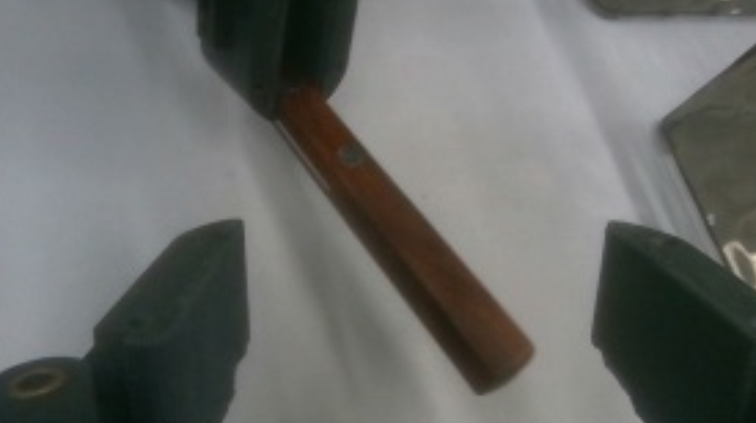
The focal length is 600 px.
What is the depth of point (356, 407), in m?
0.15
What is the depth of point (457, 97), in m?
0.20
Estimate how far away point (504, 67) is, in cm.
21.0
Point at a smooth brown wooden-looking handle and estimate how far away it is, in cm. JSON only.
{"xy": [487, 347], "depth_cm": 12.0}
